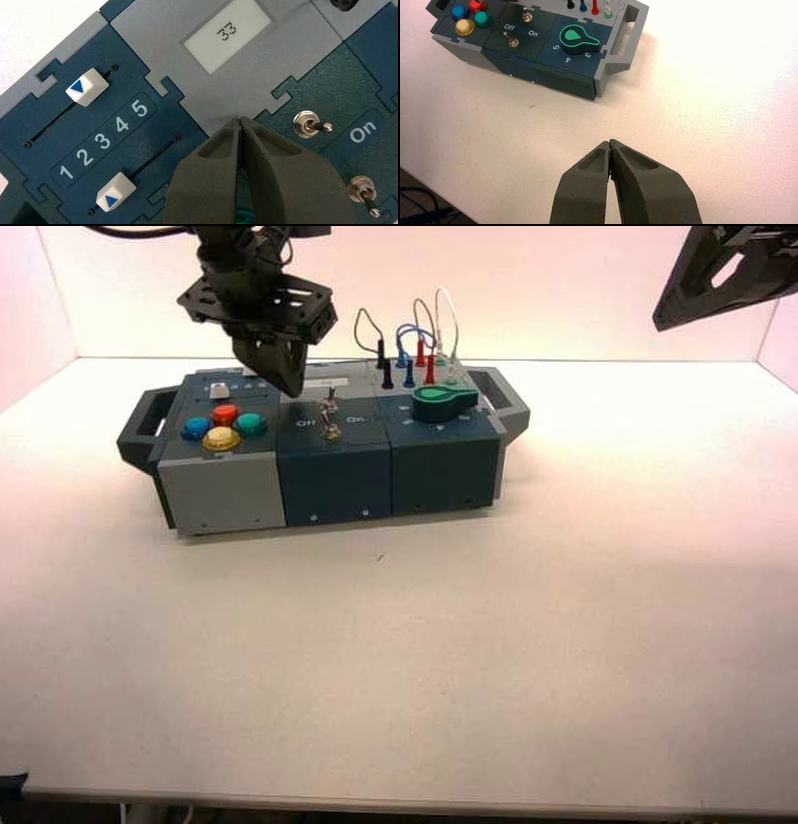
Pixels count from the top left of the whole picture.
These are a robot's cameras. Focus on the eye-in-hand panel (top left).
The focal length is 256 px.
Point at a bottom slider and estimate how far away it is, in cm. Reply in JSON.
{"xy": [115, 192], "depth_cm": 14.3}
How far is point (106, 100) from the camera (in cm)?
15.1
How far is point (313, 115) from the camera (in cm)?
15.3
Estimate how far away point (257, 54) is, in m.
0.153
